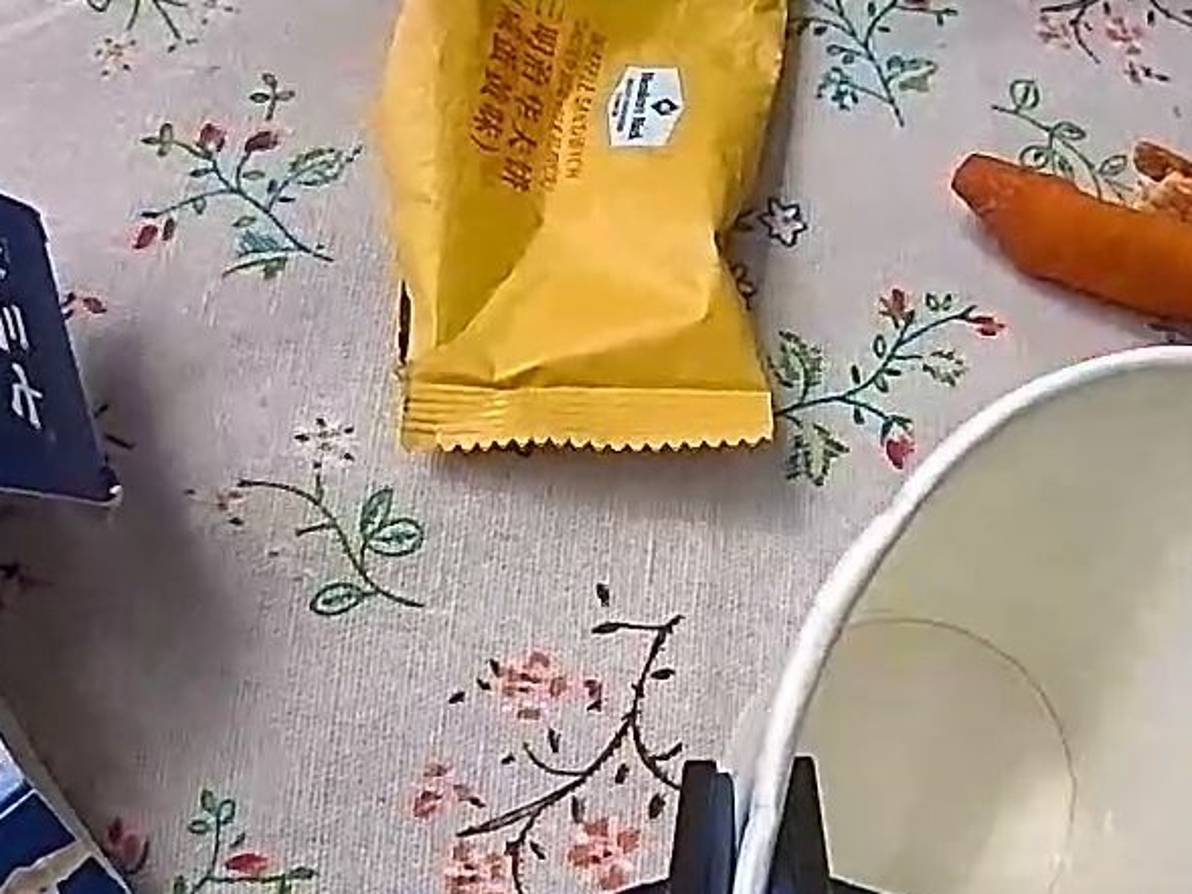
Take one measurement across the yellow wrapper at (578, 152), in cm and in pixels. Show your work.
True span: about 6.4 cm
Edges: (379, 141), (753, 162)
Span in the image = sqrt((753 - 379)^2 + (162 - 141)^2) = 375 px
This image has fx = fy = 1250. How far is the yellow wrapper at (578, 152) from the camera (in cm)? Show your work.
Depth = focal length * true span / span in the image = 1250 * 6.4 / 375 = 21.3 cm
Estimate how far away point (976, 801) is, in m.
0.150
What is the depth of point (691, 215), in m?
0.200
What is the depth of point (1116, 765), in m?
0.145
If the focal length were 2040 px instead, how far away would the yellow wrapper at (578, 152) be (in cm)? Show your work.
Depth = focal length * true span / span in the image = 2040 * 6.4 / 375 = 34.8 cm
